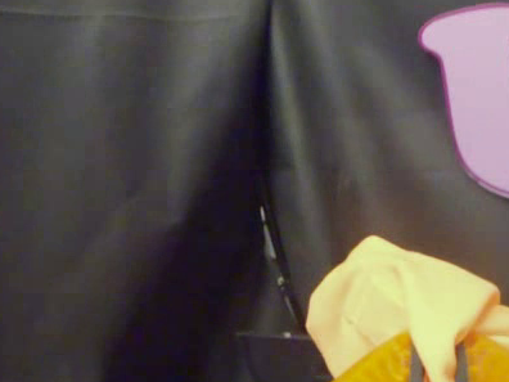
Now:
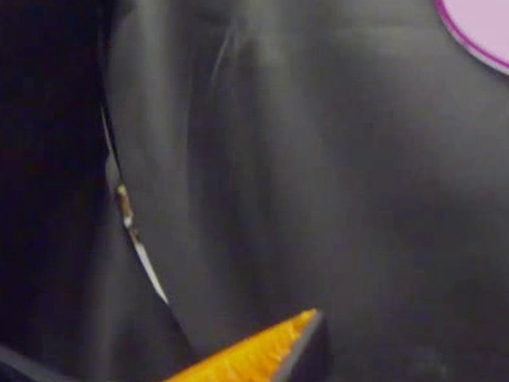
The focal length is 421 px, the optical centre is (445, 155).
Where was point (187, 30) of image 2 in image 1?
[315, 175]
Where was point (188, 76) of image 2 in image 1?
[318, 201]
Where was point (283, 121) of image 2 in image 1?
[376, 226]
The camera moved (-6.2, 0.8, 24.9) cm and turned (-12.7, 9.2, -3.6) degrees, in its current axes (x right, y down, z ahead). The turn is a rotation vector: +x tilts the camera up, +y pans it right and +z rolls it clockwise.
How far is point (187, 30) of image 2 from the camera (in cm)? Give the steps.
Match in image 1: (315, 175)
Lens distortion: too large to triangulate
Depth ~ 27.4 cm
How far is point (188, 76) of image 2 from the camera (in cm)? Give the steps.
Match in image 1: (318, 201)
Lens distortion: too large to triangulate
Depth ~ 28.5 cm
